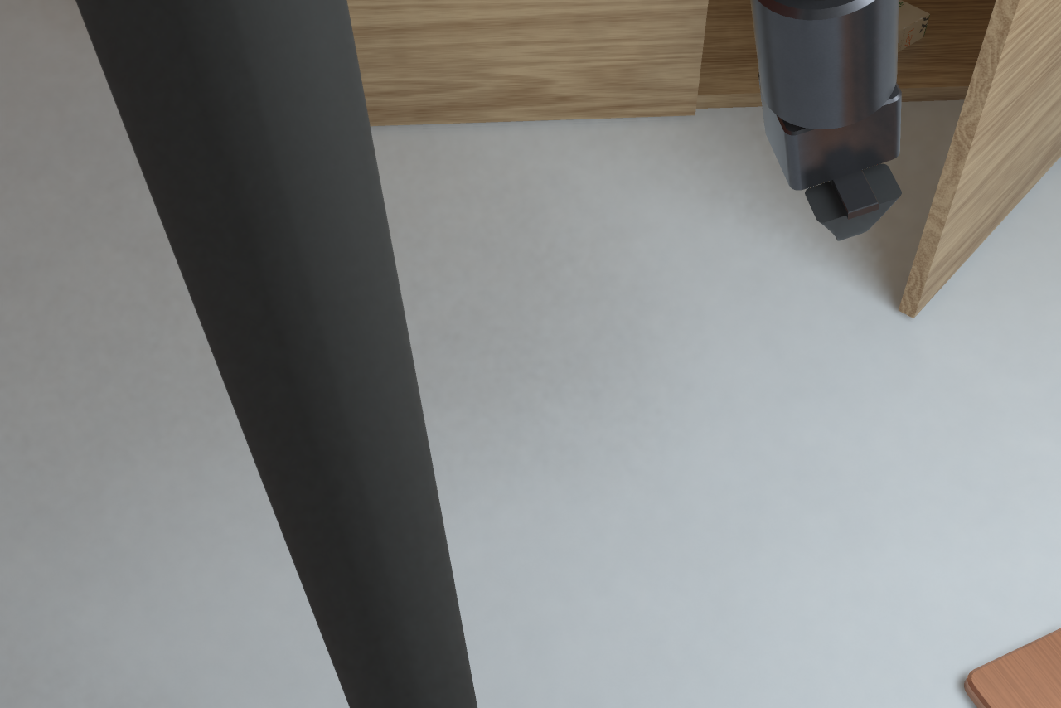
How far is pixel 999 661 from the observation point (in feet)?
2.346

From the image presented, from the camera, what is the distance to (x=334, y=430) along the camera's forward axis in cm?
28.0

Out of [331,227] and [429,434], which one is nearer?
[331,227]

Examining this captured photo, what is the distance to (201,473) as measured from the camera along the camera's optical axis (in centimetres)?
83.5

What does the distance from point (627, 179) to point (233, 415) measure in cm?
42.2

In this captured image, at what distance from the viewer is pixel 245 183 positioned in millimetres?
219

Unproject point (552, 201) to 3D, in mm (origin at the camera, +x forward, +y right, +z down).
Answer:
(1042, 20, -138)

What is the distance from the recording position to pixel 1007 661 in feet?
2.347

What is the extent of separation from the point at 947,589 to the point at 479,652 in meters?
0.312

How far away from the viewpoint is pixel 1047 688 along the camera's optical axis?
27.67 inches

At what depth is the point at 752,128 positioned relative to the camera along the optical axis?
3.654 feet

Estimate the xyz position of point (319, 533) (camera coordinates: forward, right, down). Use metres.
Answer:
(0.315, -0.057, 0.049)

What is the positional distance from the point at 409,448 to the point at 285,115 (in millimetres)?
118

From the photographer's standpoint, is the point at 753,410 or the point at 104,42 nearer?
the point at 104,42

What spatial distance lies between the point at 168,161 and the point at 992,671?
2.131ft

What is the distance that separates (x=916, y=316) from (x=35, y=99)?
86.9cm

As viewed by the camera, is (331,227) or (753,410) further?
(753,410)

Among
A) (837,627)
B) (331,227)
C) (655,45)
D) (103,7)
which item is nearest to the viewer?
(103,7)

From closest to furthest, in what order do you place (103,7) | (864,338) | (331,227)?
(103,7) < (331,227) < (864,338)

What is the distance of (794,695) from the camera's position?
0.714 m

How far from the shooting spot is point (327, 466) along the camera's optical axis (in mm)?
290

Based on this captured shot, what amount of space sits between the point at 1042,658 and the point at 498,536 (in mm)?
354

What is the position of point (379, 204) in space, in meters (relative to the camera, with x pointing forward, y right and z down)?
(0.253, -0.033, -0.033)
